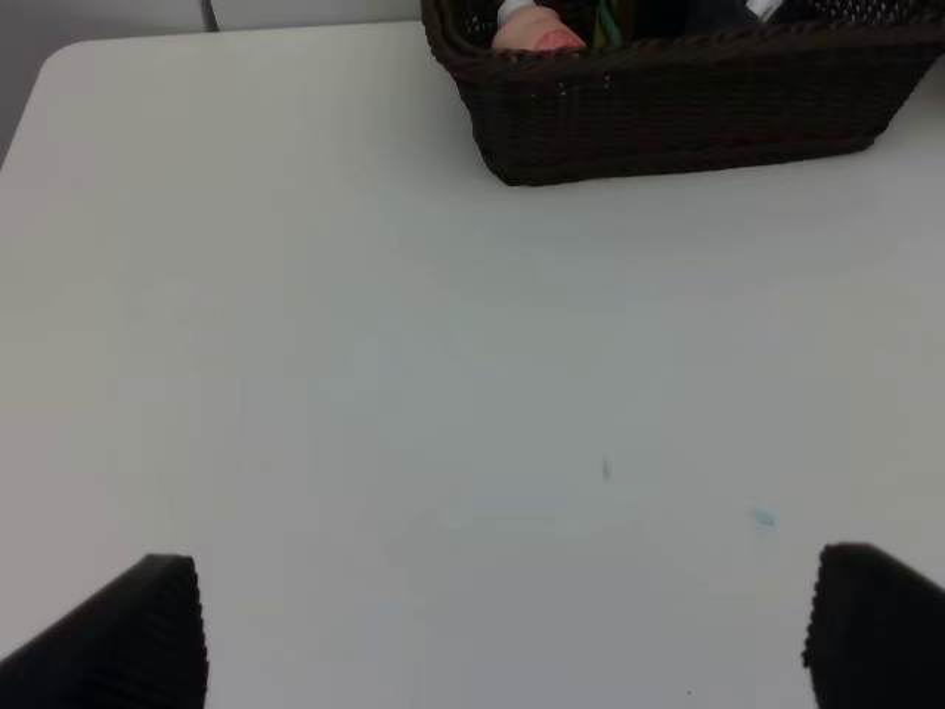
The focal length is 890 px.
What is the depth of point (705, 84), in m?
0.45
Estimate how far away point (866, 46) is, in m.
0.43
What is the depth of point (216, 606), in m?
0.12
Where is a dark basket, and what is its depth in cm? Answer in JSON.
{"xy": [679, 104], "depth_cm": 46.2}
